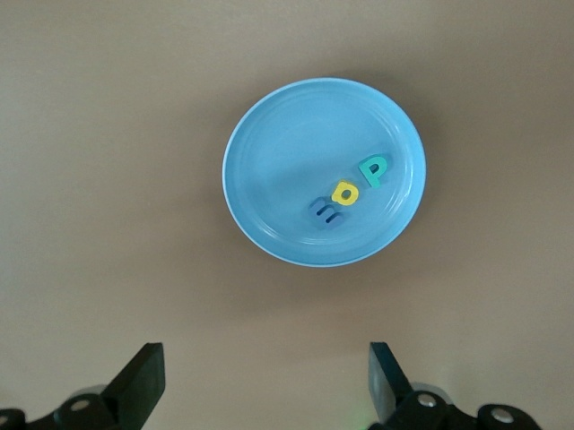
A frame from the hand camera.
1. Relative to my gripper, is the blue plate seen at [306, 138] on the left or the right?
Right!
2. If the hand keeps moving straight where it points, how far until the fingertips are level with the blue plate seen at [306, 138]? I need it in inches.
Close to 7.3 in.
